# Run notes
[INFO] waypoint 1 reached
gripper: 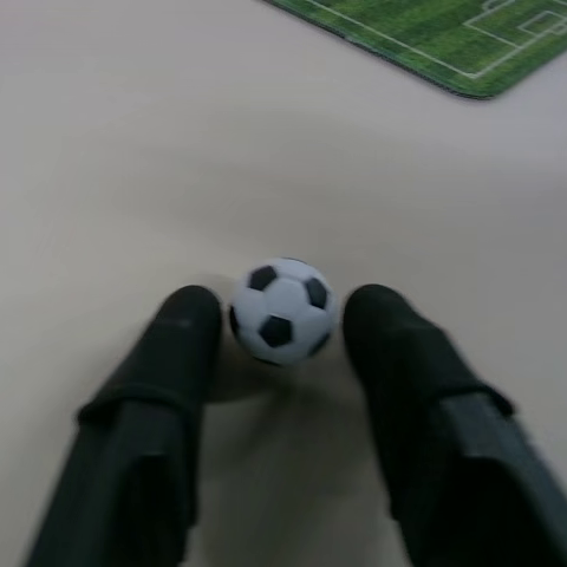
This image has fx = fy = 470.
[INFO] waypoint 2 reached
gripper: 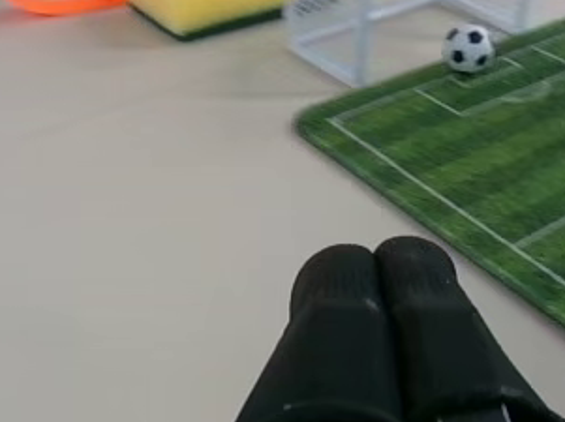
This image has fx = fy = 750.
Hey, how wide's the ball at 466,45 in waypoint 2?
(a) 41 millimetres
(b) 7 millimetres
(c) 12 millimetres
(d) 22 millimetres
d

